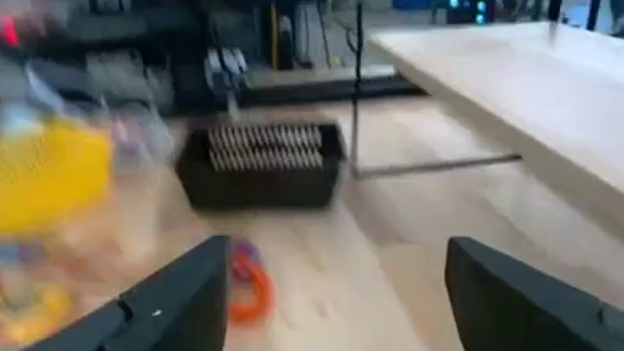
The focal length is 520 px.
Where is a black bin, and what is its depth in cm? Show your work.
Position in the image: (270, 167)
Endpoints: (177, 168), (340, 165)
Apparent size = sqrt((340 - 177)**2 + (168 - 165)**2) = 163 px
Real size ~ 14.4 cm
Distance = focal length * real size / apparent size = 520 * 14.4 / 163 = 45.9 cm
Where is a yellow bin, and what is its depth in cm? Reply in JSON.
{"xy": [31, 178], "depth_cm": 45.5}
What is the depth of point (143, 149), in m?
0.606
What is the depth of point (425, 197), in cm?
50.5
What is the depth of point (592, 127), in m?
0.258
